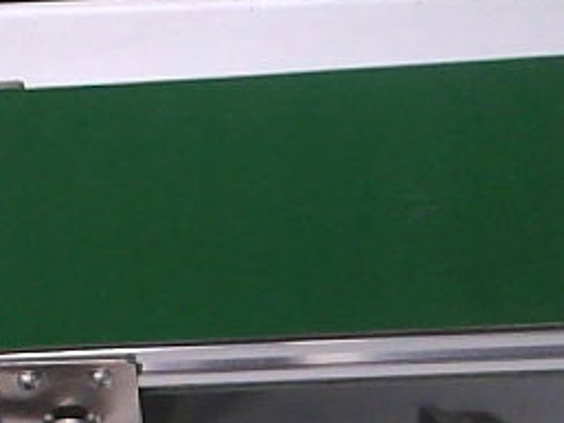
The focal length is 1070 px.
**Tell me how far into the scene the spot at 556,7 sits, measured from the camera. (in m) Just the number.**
0.626

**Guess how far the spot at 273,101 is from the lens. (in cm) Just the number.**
45.5

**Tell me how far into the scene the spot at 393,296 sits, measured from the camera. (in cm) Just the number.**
37.4

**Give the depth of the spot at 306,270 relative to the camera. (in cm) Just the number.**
38.4

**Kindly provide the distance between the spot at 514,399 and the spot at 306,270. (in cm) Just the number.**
10.6

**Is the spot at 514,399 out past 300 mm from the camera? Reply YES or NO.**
YES.

